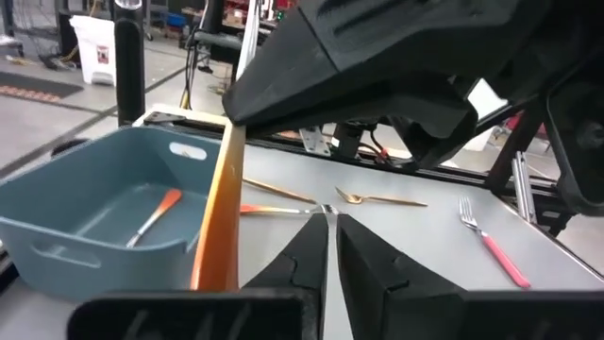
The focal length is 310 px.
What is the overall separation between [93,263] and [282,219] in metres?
0.221

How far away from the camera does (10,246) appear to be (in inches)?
8.02

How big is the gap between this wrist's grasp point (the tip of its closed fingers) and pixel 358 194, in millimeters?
402

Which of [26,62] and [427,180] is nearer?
[427,180]

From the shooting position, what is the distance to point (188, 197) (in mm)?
385

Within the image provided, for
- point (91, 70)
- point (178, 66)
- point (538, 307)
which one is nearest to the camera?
point (538, 307)

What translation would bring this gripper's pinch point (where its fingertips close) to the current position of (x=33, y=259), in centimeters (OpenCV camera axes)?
(-19.6, 4.0, 9.7)

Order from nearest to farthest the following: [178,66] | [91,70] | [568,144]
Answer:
[568,144] < [91,70] < [178,66]

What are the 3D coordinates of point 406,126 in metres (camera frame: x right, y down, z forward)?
(0.049, -0.022, 0.147)

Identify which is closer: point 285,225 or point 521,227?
point 285,225

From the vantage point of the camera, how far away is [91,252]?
196 mm

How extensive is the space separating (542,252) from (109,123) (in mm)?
2771

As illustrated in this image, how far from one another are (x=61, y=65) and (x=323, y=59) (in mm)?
4232

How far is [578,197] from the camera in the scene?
10.0cm

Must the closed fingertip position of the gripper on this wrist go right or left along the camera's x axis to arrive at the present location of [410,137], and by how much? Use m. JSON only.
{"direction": "right", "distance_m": 0.041}

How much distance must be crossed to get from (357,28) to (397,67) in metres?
0.015

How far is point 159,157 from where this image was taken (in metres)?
0.379

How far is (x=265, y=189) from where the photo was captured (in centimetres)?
45.0

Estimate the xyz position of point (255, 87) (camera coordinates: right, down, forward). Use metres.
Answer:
(-0.014, -0.024, 0.086)

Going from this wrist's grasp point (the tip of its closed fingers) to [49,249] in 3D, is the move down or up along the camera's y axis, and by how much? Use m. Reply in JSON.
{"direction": "down", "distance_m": 0.032}

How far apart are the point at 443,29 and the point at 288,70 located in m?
0.040

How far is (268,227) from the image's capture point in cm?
37.4

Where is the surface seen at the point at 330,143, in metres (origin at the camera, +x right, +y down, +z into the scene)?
(0.053, -0.061, 0.630)

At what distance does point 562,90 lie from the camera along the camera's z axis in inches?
3.93

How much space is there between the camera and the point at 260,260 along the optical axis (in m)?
0.322

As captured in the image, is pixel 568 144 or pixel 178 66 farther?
pixel 178 66

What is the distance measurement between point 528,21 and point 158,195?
384mm
